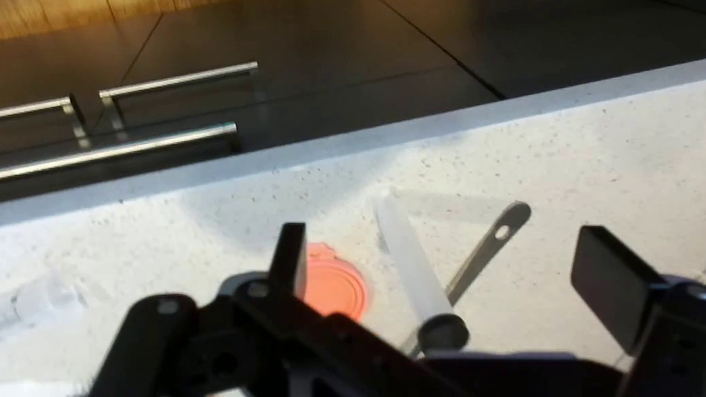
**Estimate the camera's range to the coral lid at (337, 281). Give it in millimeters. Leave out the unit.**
432

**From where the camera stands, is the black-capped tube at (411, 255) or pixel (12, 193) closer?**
black-capped tube at (411, 255)

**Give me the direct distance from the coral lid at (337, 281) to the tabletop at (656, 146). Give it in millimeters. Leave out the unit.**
290

